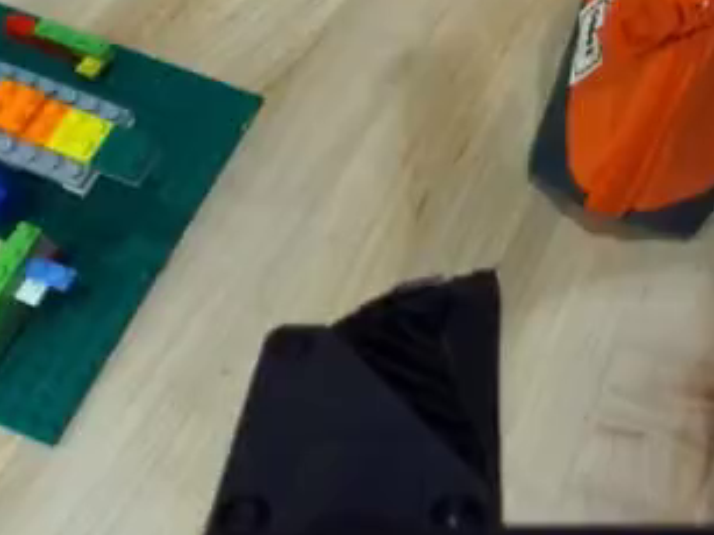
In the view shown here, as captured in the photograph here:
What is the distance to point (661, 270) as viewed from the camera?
33.2cm

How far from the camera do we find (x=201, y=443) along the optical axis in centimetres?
32.2

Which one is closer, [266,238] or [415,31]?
[266,238]

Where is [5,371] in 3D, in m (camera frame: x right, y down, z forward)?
(-0.125, 0.037, 0.336)

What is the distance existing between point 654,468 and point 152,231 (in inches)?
8.46

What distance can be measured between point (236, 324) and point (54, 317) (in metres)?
0.066

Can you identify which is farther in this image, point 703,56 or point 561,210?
point 561,210

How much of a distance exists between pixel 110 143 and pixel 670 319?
21.5 centimetres

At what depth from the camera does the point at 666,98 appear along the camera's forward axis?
276 mm

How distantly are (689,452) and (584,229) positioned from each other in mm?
98

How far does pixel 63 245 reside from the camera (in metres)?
0.354

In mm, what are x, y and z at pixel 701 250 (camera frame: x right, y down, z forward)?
(142, -7, 334)

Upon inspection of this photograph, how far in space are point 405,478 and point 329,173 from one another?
258 mm

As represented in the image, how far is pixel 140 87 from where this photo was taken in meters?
0.382

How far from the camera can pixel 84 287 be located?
34.6cm

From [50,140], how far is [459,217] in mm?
152

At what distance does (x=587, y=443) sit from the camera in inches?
12.13

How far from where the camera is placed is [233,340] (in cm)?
33.6

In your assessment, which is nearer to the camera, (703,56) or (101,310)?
(703,56)

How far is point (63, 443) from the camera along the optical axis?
327 mm

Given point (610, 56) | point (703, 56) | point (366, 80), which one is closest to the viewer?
point (703, 56)

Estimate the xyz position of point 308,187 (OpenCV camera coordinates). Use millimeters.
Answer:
(-19, -34, 360)

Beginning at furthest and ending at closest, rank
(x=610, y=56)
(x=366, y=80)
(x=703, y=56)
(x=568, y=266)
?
(x=366, y=80)
(x=568, y=266)
(x=610, y=56)
(x=703, y=56)
